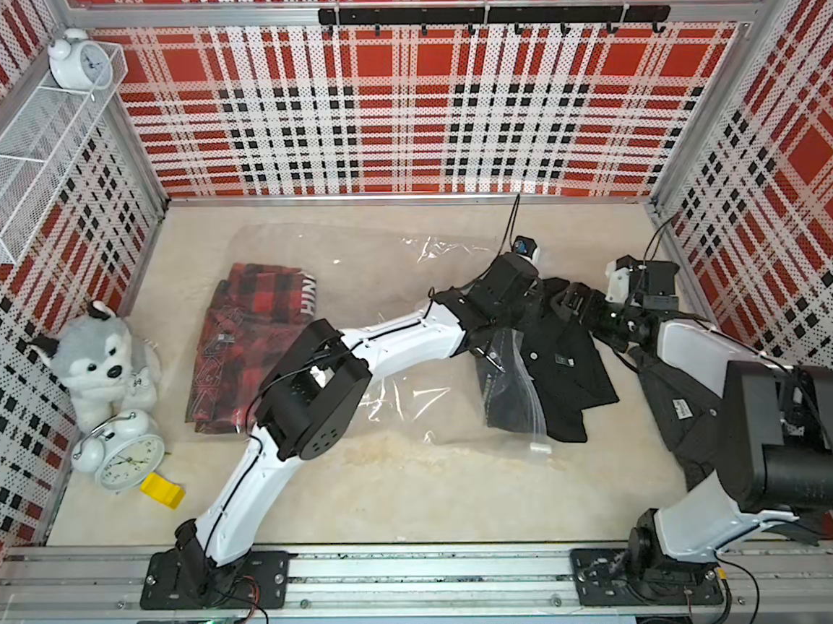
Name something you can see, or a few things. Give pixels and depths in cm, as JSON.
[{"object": "white alarm clock on shelf", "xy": [76, 61], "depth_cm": 81.3}, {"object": "aluminium base rail", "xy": [344, 603], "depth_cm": 74.2}, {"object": "grey white husky plush", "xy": [108, 370], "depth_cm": 78.2}, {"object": "yellow small block", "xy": [159, 488], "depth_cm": 81.5}]
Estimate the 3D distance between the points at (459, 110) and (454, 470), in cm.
70.5
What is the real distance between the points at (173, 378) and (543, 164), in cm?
91.2
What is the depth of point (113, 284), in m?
1.093
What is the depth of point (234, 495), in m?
0.609
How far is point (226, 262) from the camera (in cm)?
111.9
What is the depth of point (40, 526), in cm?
84.0
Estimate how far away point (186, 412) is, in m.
0.893
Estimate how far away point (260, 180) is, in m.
1.261
